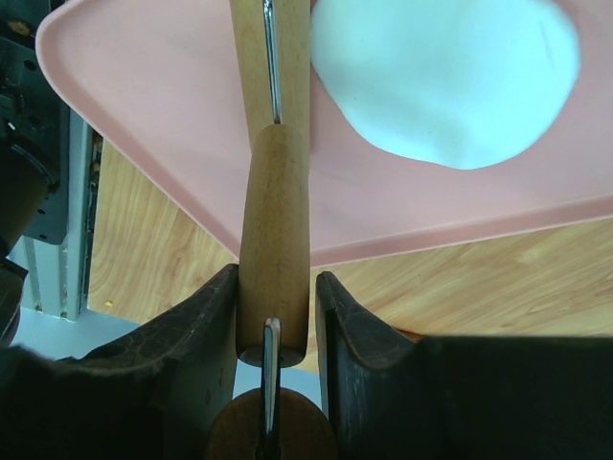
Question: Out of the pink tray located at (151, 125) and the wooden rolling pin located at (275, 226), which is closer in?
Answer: The wooden rolling pin sits closer.

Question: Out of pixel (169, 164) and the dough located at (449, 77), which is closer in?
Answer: The dough located at (449, 77) sits closer.

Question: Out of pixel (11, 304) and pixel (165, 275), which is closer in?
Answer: Pixel (11, 304) sits closer.

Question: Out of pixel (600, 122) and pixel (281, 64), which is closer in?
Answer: Pixel (281, 64) sits closer.

